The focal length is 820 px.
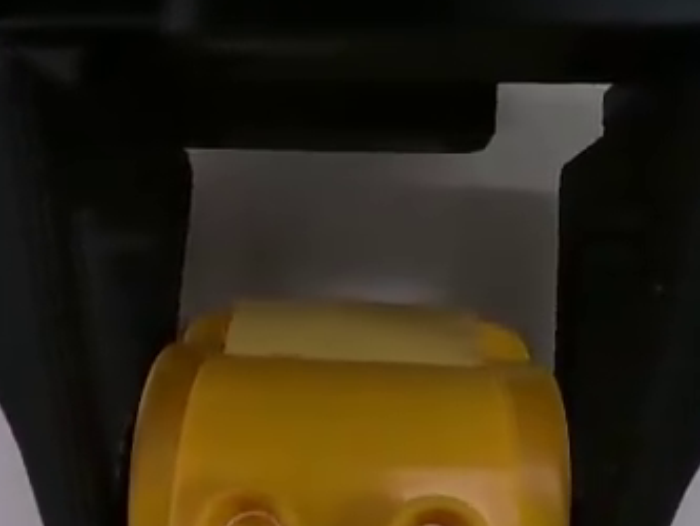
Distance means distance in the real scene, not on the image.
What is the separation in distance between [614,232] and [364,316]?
0.106 feet

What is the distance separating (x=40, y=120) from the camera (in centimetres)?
8.5

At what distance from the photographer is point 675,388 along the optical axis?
3.41 inches

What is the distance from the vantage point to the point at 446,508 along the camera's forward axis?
73 mm

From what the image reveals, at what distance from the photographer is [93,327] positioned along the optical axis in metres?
0.095

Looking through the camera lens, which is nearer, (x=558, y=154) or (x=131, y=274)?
(x=131, y=274)

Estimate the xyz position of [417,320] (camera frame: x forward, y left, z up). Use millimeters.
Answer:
(107, -9, -8)

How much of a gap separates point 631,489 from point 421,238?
0.072m

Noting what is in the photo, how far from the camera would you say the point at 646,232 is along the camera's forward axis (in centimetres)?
8.8

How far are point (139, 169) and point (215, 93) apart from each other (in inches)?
0.72

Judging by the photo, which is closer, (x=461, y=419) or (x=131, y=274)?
(x=461, y=419)

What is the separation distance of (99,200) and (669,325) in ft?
0.212

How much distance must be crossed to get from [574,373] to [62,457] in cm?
6.4

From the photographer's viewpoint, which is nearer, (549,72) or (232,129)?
(549,72)

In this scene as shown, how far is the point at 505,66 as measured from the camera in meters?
0.089

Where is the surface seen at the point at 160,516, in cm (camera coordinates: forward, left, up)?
(9.1, 2.2, -2.9)

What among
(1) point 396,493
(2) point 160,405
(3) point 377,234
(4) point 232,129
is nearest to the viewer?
(1) point 396,493

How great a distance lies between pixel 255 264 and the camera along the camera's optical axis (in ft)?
0.495

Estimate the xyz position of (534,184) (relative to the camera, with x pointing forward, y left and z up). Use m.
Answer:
(0.159, -0.034, 0.014)

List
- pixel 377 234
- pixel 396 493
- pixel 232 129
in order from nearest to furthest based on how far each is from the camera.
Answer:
pixel 396 493, pixel 232 129, pixel 377 234

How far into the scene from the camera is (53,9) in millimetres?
86

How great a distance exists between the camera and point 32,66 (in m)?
0.085

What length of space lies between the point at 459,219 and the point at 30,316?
87 millimetres
